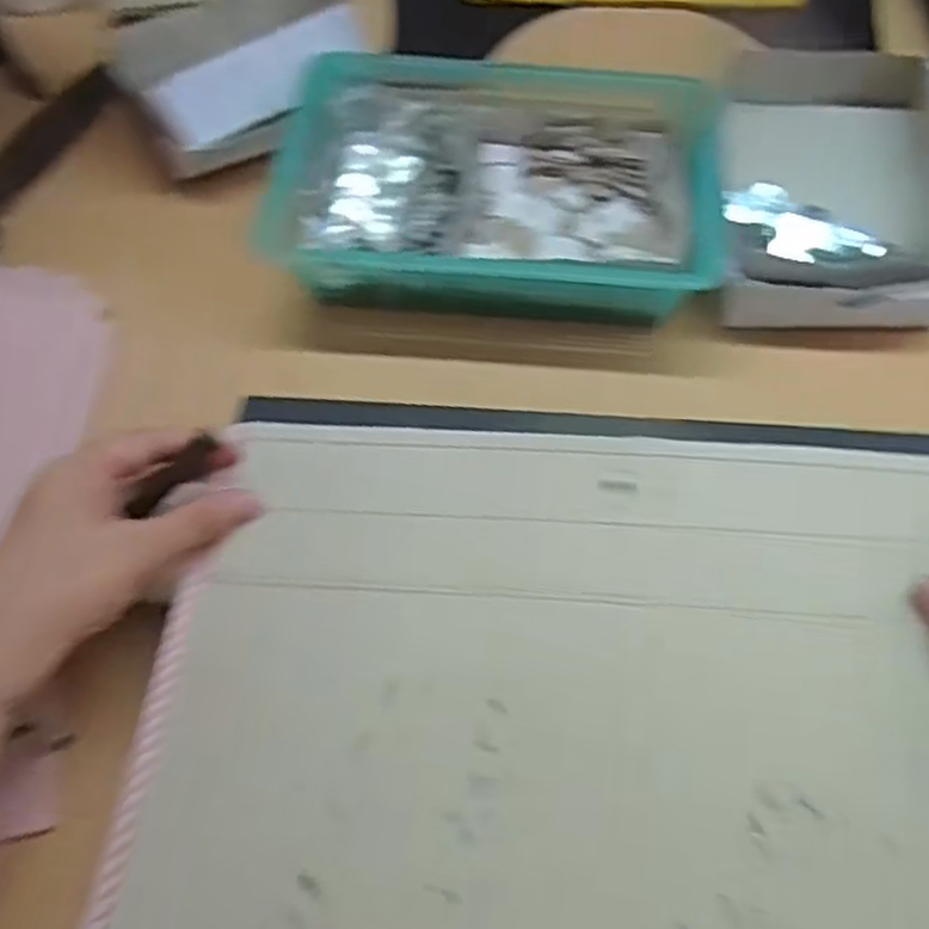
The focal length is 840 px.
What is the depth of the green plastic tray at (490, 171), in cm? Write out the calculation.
Opposite edges: (260, 199), (724, 227)
True span ≈ 27.5 cm
Span in the image = √((724 - 260)² + (227 - 199)²) = 465 px
Distance = focal length · true span / span in the image = 840 · 27.5 / 465 = 49.7 cm
